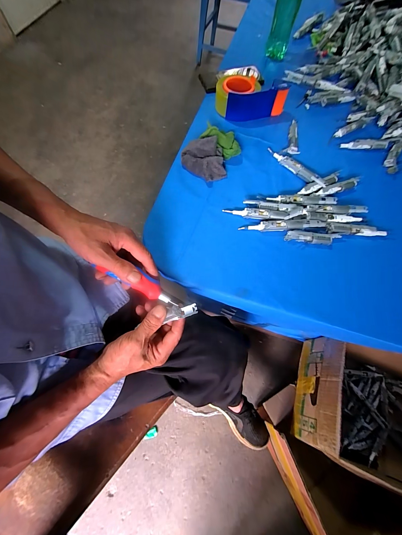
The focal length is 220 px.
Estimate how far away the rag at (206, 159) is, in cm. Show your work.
Edge pixels: (207, 137), (207, 181)
True span ≈ 9.4 cm
Apparent span = 181 − 137 = 44 px
Depth = focal length × true span / apparent span = 220 × 9.4 / 44 = 47.0 cm
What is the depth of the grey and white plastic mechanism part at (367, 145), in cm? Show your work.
Edge pixels: (340, 144), (389, 144)
True span ≈ 11.5 cm
Apparent span = 389 − 340 = 49 px
Depth = focal length × true span / apparent span = 220 × 11.5 / 49 = 51.6 cm
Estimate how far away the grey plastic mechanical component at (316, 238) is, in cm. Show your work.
Edge pixels: (287, 232), (340, 237)
True span ≈ 10.0 cm
Apparent span = √((340 − 287)² + (237 − 232)²) = 53 px
Depth = focal length × true span / apparent span = 220 × 10.0 / 53 = 41.5 cm
